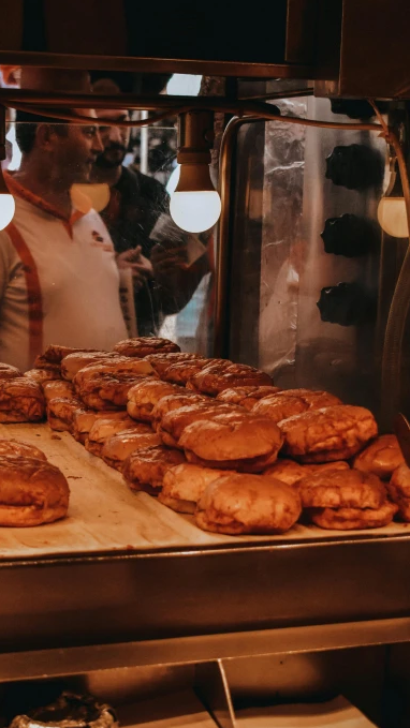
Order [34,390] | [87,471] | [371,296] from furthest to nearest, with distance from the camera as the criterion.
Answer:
[371,296], [34,390], [87,471]

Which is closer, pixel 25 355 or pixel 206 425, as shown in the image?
pixel 206 425

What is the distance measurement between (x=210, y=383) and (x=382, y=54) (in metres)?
1.29

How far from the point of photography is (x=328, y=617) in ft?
7.34

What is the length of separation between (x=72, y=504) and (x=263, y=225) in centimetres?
336

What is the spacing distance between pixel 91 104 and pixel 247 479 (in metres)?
1.44

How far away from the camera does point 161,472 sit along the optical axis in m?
2.61

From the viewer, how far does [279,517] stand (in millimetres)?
2259

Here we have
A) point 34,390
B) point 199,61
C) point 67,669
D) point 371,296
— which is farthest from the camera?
point 371,296

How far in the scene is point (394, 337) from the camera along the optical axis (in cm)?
319

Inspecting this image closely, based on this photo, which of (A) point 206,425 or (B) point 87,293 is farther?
(B) point 87,293

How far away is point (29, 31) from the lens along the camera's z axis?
91.3 inches

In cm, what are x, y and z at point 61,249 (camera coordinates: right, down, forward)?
(-78, -62, 539)

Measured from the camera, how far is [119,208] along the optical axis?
547 cm

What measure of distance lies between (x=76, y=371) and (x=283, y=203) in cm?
215

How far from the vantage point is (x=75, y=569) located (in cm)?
205

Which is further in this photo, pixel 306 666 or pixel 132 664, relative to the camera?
pixel 306 666

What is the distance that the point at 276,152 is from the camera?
5587mm

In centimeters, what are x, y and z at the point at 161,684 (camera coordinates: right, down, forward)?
(-11, 79, 246)

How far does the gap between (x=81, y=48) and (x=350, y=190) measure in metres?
2.83

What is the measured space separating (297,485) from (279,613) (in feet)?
1.23

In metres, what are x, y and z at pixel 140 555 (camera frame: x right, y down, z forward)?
(-0.14, 0.40, 2.10)

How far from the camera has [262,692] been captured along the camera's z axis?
8.34 ft
